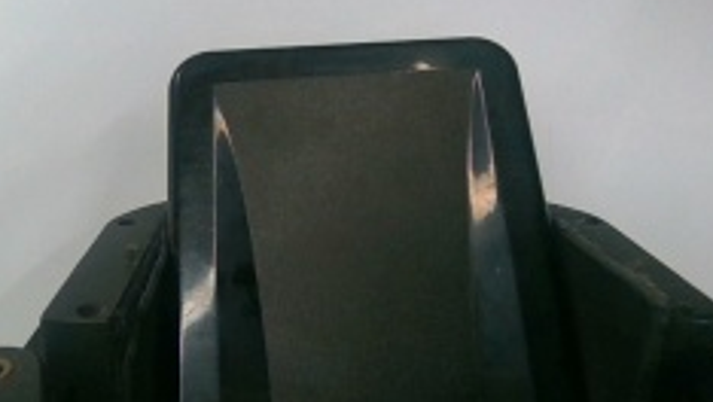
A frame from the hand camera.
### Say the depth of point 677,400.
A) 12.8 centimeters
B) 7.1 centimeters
B

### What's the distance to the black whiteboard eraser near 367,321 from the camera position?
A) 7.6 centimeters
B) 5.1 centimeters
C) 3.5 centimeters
A

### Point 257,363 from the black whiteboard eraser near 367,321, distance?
1.3 centimeters

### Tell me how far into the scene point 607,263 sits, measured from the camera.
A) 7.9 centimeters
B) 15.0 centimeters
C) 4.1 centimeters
A

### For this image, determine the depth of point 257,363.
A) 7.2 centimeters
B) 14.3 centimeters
A

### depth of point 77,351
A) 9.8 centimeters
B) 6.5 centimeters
B

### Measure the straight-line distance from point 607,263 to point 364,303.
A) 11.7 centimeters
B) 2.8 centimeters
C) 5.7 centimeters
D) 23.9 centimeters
B

